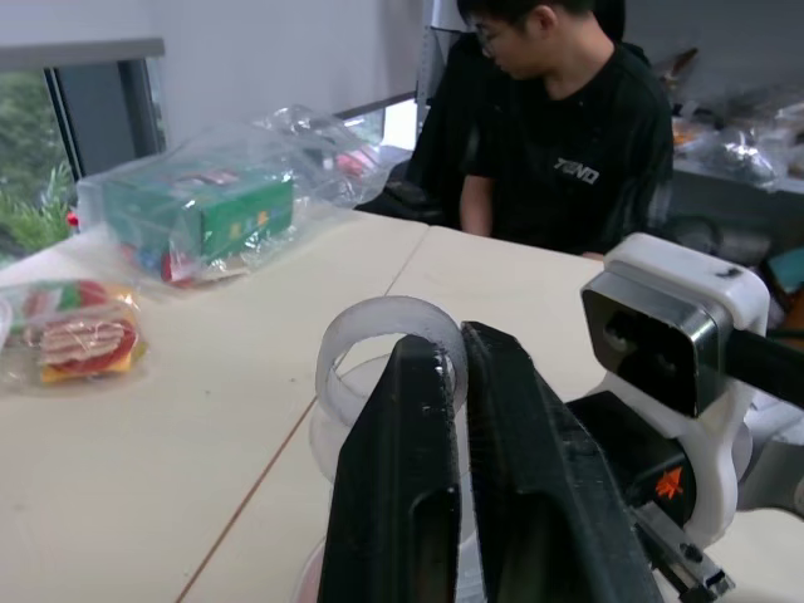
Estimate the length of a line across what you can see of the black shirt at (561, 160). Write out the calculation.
True size ≈ 31.9 cm
Opposite edges: (491, 178), (671, 133)
Apparent size = √((671 - 491)² + (178 - 133)²) = 186 px
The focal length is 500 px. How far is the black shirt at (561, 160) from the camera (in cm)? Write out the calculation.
Distance = focal length · true size / apparent size = 500 · 31.9 / 186 = 85.8 cm
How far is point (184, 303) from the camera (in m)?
0.49
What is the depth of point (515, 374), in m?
0.08
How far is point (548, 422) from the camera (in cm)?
6.8
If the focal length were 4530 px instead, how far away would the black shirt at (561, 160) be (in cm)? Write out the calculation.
Distance = focal length · true size / apparent size = 4530 · 31.9 / 186 = 776.9 cm
